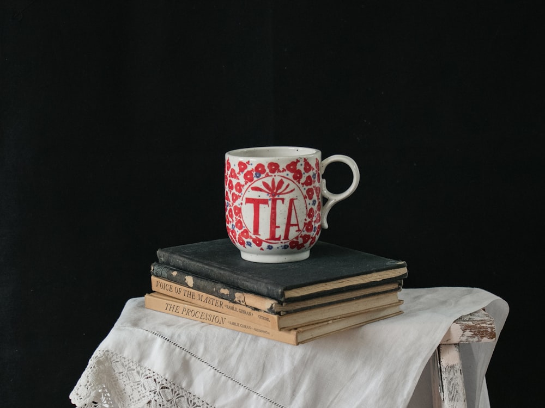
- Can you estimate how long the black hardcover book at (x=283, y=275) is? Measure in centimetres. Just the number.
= 21.6
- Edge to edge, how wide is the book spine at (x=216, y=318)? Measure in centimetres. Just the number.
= 1.2
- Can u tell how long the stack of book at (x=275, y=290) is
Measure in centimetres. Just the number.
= 21.2
